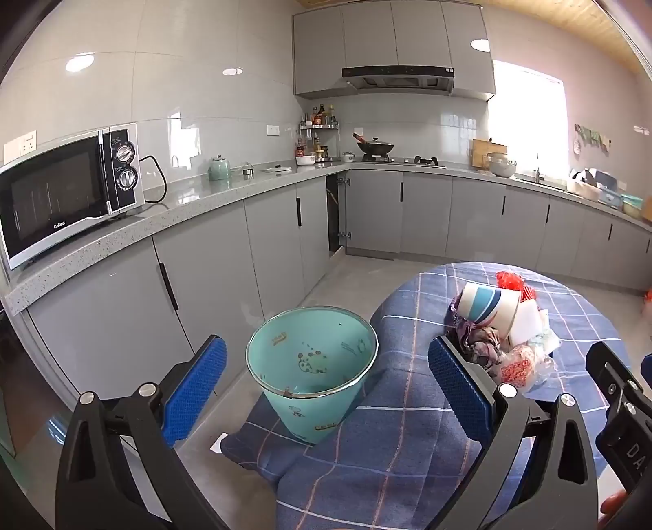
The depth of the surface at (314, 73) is 177.9 cm.
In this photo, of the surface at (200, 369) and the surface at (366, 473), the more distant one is the surface at (366, 473).
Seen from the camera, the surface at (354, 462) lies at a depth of 25.4 cm.
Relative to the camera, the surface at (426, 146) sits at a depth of 204.0 cm.
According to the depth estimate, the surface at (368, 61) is 158.2 cm from the camera.
